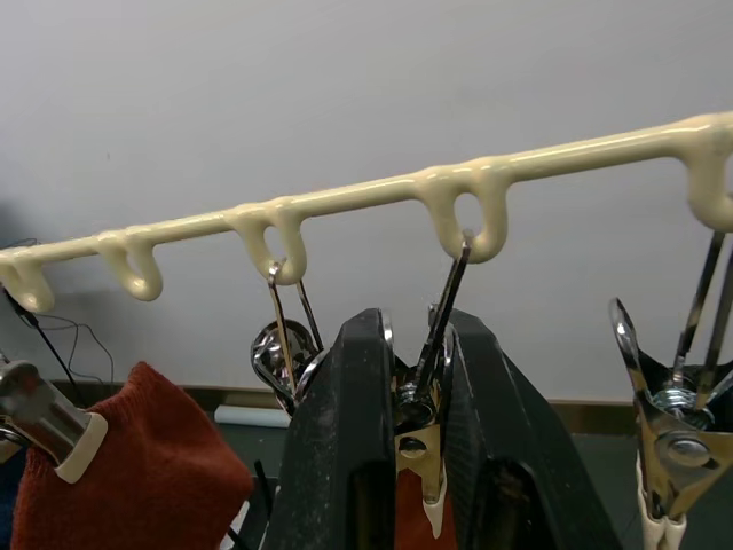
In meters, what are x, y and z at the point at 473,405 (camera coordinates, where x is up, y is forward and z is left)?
(-0.020, 0.068, -0.016)

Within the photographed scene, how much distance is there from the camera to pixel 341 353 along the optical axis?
7.7cm

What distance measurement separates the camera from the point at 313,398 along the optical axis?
0.070 meters

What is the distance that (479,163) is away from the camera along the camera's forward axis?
93 mm

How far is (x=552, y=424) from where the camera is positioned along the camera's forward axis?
6.6 centimetres

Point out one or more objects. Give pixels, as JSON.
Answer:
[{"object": "silver clip", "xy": [415, 417]}]

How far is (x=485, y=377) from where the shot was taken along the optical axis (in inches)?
2.87

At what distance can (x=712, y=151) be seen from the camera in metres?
0.082

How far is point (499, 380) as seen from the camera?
0.072 meters

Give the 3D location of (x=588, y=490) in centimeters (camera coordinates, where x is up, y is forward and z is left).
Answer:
(-3.0, 6.0, -3.0)

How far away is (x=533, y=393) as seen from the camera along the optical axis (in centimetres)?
7.1

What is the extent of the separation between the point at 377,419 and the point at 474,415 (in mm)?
15
